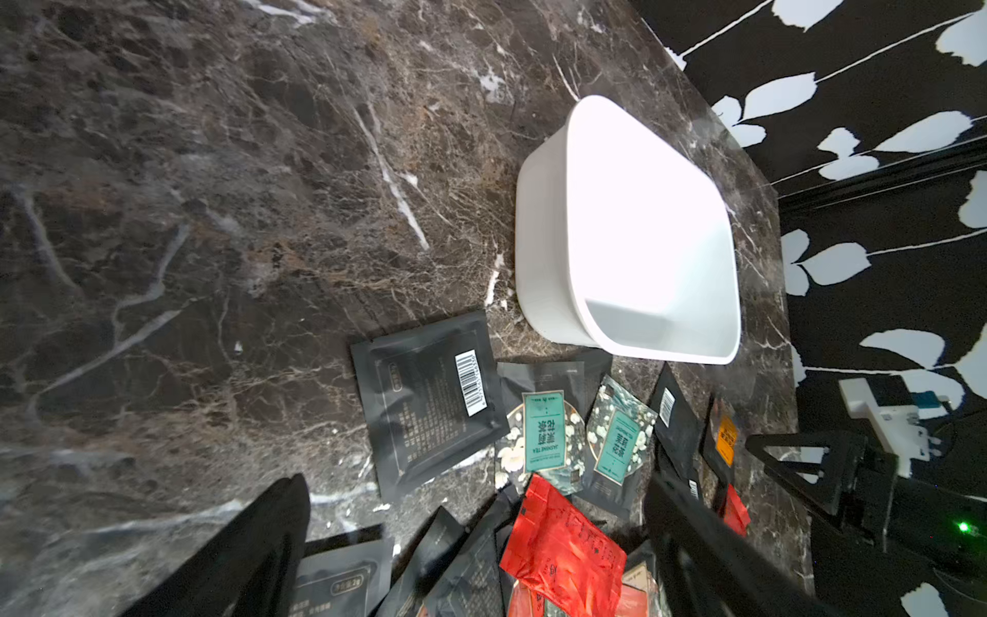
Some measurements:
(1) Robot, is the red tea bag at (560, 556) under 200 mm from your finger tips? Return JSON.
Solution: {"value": true}
